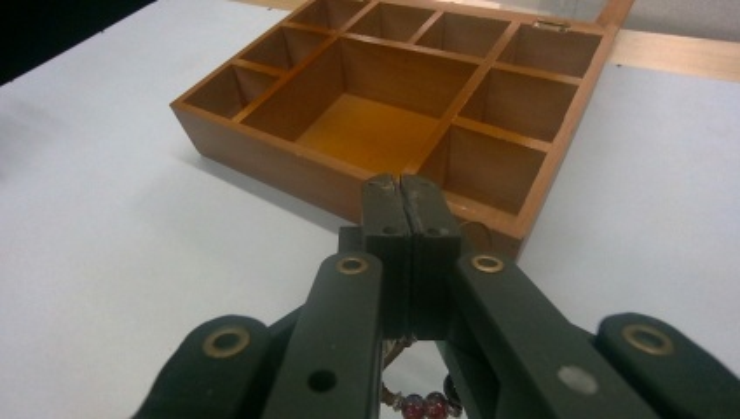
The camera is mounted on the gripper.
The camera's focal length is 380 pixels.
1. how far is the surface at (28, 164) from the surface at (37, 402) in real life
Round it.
0.24 meters
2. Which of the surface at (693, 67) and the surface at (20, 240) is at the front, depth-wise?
the surface at (20, 240)
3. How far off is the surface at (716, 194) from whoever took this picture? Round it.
0.23 meters
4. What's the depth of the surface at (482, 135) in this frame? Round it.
0.22 meters
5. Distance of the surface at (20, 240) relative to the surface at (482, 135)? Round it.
0.34 meters
